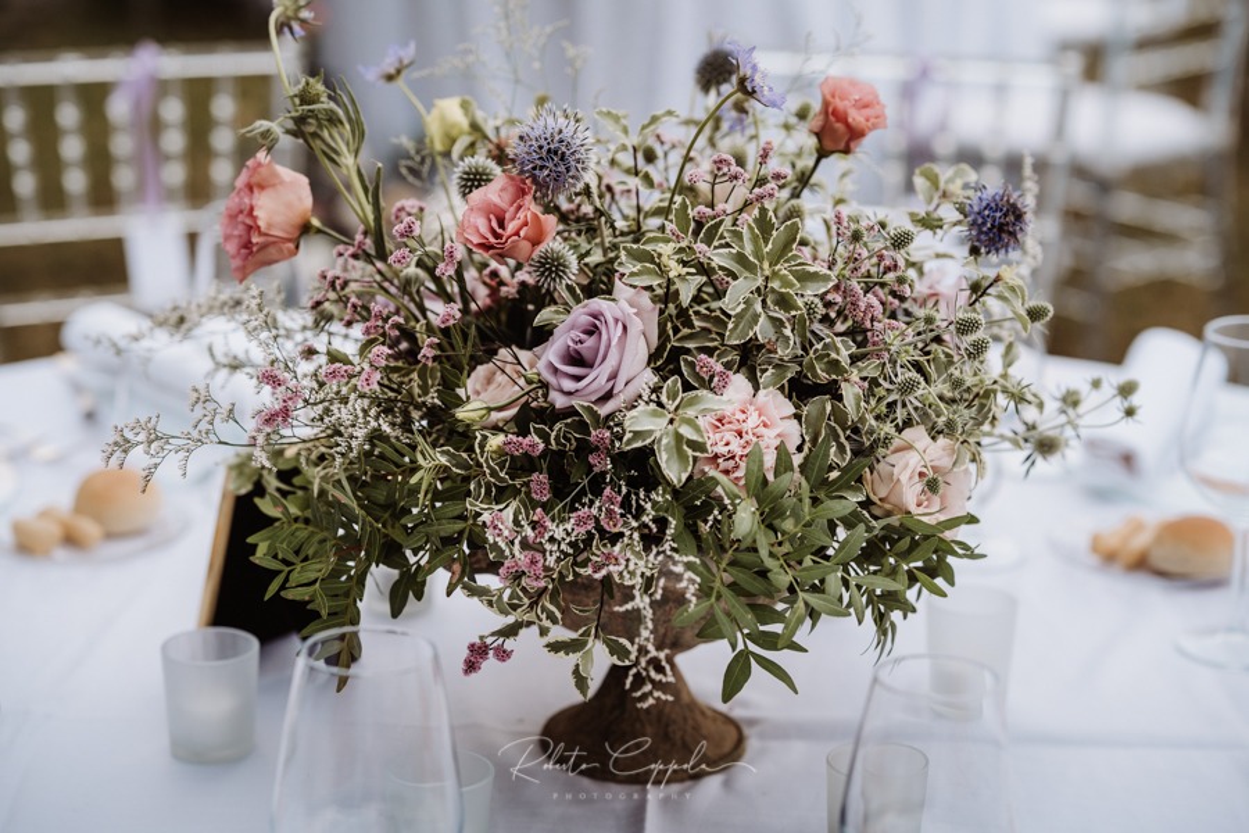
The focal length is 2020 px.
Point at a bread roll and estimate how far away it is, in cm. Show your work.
Pixel: (118, 501)
Opposite edges: (78, 492), (160, 510)
Span in the image = √((160 - 78)² + (510 - 492)²) = 84 px
Physical span ≈ 7.0 cm
Depth = focal length × physical span / span in the image = 2020 × 7.0 / 84 = 168.3 cm
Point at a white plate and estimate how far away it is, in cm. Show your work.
Pixel: (1087, 558)
Opposite edges: (1049, 531), (1226, 582)
Span in the image = √((1226 - 1049)² + (582 - 531)²) = 184 px
Physical span ≈ 15.7 cm
Depth = focal length × physical span / span in the image = 2020 × 15.7 / 184 = 172.4 cm
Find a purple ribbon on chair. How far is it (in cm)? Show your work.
Pixel: (142, 115)
Opposite edges: (139, 42), (150, 210)
Span in the image = √((150 - 139)² + (210 - 42)²) = 168 px
Physical span ≈ 23.0 cm
Depth = focal length × physical span / span in the image = 2020 × 23.0 / 168 = 276.5 cm
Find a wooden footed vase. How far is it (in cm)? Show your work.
Pixel: (634, 726)
Opposite edges: (582, 585), (675, 780)
Span in the image = √((675 - 582)² + (780 - 585)²) = 216 px
Physical span ≈ 15.1 cm
Depth = focal length × physical span / span in the image = 2020 × 15.1 / 216 = 141.2 cm
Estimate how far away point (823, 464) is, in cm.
127.5
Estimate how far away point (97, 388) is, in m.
1.866
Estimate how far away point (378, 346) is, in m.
1.307
